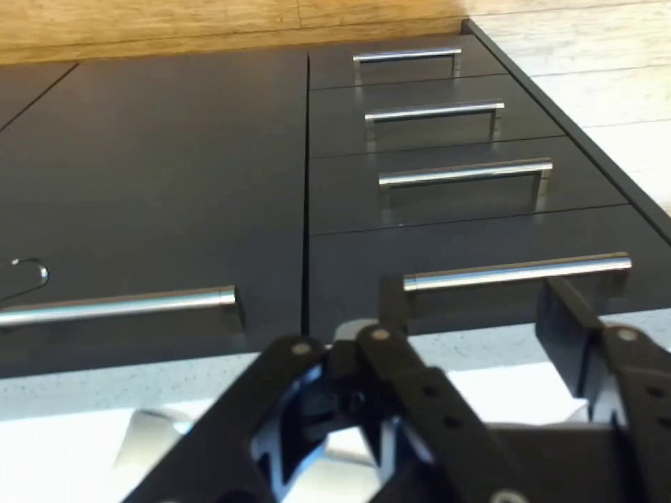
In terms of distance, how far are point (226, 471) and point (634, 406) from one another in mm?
72

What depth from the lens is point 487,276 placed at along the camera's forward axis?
0.384 m

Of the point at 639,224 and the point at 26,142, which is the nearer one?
the point at 639,224

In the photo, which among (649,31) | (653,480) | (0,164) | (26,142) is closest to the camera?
(653,480)

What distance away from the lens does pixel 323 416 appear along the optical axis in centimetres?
11.7

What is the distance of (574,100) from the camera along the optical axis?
3.834 feet

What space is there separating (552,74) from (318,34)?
1.747 ft

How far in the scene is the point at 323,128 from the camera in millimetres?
676

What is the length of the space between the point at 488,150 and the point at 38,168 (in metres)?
0.533

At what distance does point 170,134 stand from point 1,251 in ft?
0.872

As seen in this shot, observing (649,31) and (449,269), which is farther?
(649,31)

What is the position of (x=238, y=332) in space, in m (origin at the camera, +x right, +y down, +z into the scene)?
(-0.070, 0.060, 0.383)

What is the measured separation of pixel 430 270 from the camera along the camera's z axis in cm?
42.1

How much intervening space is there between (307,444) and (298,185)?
0.457 m

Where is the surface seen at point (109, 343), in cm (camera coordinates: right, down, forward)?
(-16.4, 6.7, 39.0)

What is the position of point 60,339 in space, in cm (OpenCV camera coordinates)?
(-20.3, 6.6, 39.8)

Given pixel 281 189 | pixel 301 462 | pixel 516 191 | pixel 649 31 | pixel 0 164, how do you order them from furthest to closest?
pixel 649 31
pixel 0 164
pixel 281 189
pixel 516 191
pixel 301 462

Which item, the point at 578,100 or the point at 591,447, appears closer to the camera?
the point at 591,447

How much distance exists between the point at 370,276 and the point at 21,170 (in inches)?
18.38

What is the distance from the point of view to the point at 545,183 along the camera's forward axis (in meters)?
0.515

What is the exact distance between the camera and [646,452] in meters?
0.075

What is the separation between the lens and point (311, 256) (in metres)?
0.453

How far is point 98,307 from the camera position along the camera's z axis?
390 mm
